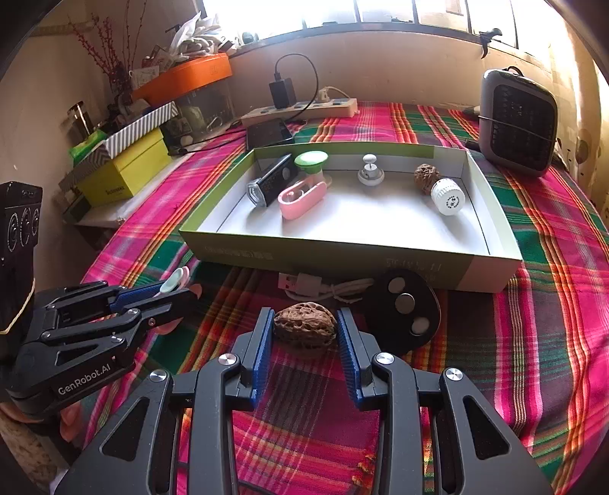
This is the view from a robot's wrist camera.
Prompt: If you cut the photo vertically between the black three-button fob and the brown walnut, would the brown walnut be on the left-hand piece?
Response: Yes.

Prompt: Compared with the spot now at the image centre, does the black three-button fob slip out of the picture later or earlier when the camera turns right?
Response: Later.

